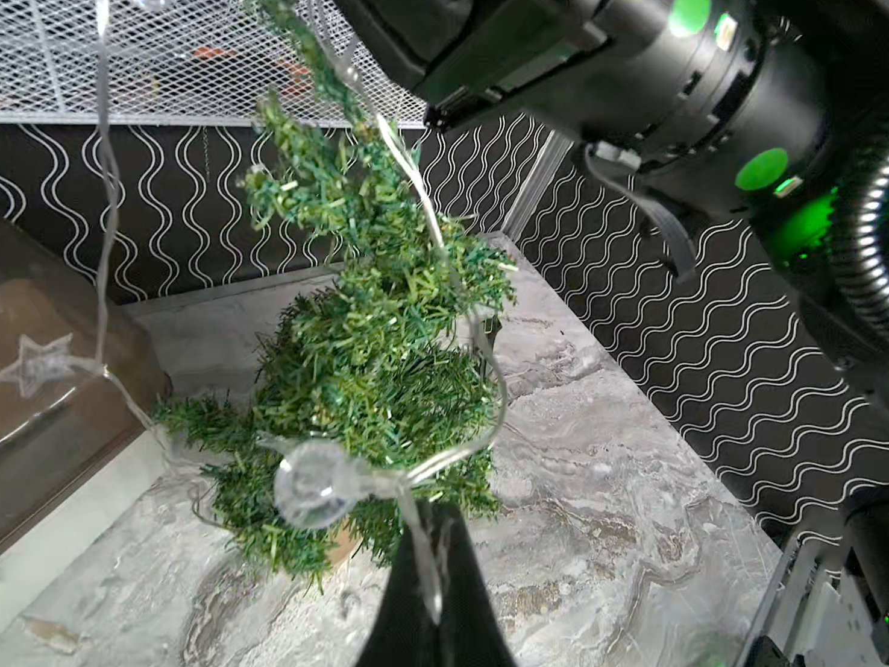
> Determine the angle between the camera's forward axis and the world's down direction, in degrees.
44 degrees
